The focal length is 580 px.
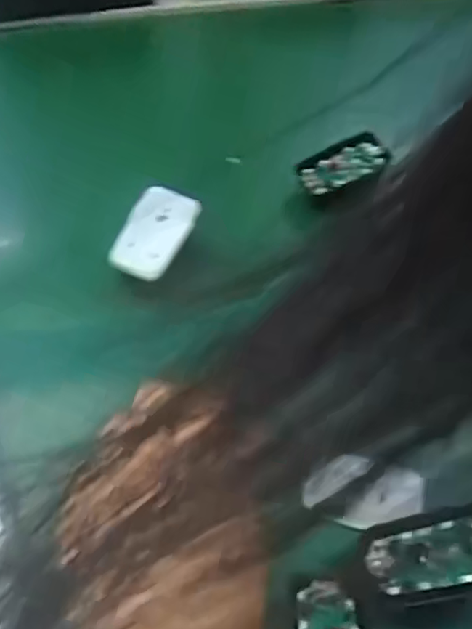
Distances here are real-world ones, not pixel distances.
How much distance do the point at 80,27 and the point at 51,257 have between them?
0.817 feet

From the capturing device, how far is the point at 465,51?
0.726m

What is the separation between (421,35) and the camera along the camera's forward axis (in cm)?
70.2

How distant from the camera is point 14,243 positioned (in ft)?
2.209

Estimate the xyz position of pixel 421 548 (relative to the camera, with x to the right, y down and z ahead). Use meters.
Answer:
(0.099, 0.128, 0.320)

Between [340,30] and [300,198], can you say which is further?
[340,30]

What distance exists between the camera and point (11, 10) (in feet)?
1.954

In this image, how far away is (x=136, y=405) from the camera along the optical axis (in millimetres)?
219

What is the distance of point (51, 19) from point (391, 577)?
61.1cm

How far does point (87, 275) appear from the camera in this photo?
69.2 cm

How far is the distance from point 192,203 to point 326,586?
0.880ft

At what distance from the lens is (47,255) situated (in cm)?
68.2

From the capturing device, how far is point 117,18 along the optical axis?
2.111 feet

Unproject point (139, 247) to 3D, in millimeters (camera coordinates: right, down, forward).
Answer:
(-71, -48, 420)

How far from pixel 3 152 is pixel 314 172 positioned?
358 mm

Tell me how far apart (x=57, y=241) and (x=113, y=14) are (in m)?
0.248

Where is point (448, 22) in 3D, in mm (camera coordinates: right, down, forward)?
(224, -312, 702)

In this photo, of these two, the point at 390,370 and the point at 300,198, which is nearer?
the point at 300,198

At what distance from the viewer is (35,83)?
682 mm

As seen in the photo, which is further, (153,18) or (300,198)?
(153,18)

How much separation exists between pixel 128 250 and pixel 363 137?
22.7cm
